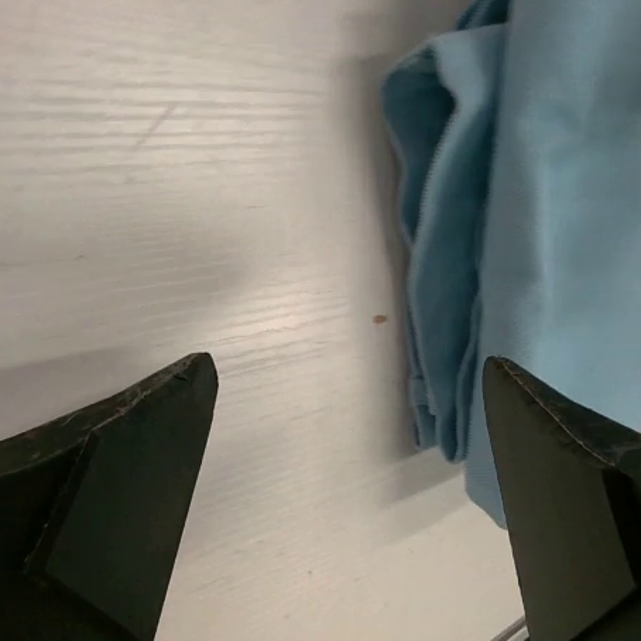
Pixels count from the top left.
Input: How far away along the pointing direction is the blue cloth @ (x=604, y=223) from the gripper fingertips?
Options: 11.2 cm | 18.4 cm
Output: 11.2 cm
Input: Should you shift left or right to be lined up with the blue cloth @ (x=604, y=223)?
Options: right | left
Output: right
